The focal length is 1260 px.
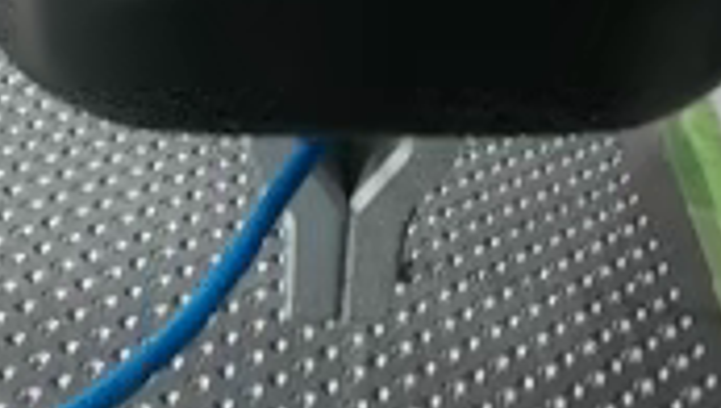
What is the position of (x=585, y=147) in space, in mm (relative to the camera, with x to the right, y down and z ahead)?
(120, -30, 696)

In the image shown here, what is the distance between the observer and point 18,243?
51.1 cm

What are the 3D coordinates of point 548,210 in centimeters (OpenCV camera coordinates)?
(9.1, 0.3, 63.1)

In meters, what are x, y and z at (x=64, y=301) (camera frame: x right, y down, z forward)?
(-0.116, 0.038, 0.487)

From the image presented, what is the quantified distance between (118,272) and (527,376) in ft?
0.558

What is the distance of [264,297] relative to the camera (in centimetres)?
51.8

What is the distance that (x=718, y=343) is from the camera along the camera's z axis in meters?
0.564

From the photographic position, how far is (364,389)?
48.3 cm

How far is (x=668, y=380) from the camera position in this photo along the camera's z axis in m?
0.531

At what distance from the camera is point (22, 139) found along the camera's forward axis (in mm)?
581

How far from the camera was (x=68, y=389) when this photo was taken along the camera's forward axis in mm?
445

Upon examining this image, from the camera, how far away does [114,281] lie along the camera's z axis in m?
0.506

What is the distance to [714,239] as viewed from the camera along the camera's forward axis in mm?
643
